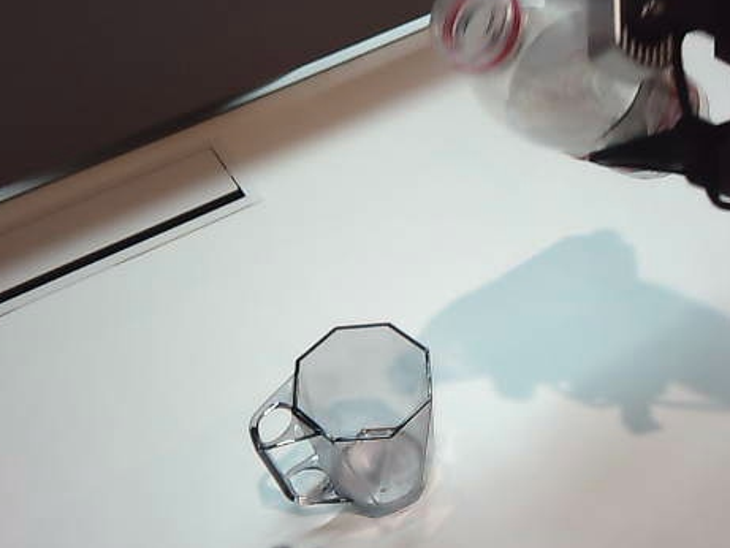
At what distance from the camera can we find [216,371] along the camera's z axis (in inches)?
21.28

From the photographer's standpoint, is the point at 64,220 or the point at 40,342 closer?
the point at 40,342

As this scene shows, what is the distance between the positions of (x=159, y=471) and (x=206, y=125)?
399 millimetres

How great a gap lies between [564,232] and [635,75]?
32.3 cm

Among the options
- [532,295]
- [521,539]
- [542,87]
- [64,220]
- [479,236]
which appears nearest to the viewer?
[542,87]

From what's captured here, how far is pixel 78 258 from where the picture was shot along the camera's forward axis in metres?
0.646

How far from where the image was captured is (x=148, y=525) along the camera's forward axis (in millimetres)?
463

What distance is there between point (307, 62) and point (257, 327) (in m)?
0.343

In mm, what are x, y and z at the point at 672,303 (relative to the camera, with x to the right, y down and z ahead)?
(227, 22, 531)

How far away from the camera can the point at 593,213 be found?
60.4cm

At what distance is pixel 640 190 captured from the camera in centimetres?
61.5

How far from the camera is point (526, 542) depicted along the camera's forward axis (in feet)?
1.394

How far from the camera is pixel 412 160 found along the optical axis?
68.2cm

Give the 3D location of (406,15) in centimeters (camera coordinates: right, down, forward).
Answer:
(4.5, -28.4, 79.8)

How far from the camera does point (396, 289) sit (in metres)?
0.574

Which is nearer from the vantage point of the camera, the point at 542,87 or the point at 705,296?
the point at 542,87

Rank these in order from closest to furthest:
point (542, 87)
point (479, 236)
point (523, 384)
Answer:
point (542, 87) < point (523, 384) < point (479, 236)

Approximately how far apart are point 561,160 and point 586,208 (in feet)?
0.214

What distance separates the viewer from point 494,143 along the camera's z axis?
0.684m

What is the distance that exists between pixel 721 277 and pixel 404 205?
0.856 feet

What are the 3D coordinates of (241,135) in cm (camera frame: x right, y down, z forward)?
(-12.7, -14.2, 74.3)

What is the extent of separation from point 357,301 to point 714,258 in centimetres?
27.8

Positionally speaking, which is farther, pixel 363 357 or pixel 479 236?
pixel 479 236
